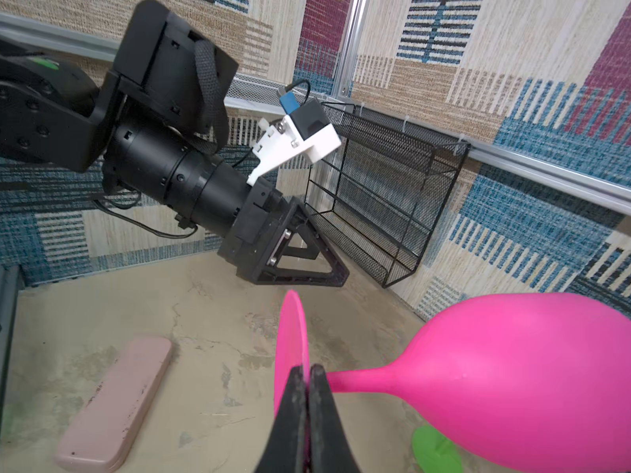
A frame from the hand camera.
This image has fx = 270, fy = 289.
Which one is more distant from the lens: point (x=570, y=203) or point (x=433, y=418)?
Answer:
Point (x=570, y=203).
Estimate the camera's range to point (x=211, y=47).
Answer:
178 mm.
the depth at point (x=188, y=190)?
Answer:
205 mm.
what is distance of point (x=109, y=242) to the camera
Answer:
593 mm.
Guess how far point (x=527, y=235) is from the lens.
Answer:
514 mm.
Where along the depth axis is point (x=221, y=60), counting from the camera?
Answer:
189 mm.
